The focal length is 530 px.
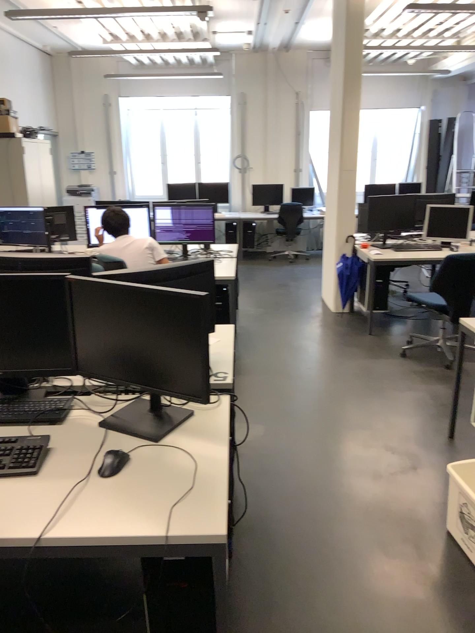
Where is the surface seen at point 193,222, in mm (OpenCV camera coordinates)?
(-391, -782, 4738)

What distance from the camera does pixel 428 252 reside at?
486 centimetres

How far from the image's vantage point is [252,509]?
2.48 m

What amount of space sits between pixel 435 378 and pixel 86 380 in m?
2.85

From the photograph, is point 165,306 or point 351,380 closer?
point 165,306

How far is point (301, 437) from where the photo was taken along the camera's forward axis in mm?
3129

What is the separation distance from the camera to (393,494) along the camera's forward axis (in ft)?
8.44

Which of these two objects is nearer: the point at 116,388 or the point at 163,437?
the point at 163,437

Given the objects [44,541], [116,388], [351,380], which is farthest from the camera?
[351,380]

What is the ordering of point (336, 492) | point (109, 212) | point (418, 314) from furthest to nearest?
point (418, 314), point (109, 212), point (336, 492)

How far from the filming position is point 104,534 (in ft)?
4.23

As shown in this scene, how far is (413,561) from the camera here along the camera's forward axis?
2156mm

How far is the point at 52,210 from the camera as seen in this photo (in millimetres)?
4730

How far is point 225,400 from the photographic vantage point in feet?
6.70

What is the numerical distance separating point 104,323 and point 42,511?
0.65m

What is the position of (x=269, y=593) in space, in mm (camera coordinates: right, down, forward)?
(126, 1080, 2004)

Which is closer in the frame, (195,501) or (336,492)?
(195,501)

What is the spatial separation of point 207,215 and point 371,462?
2.74 meters

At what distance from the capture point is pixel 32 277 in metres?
1.86

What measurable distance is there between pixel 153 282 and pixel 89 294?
22cm

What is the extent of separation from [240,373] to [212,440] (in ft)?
7.63

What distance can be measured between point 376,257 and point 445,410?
1.83 meters

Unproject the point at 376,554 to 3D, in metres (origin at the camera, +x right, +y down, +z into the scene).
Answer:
(0.58, 1.02, 2.19)
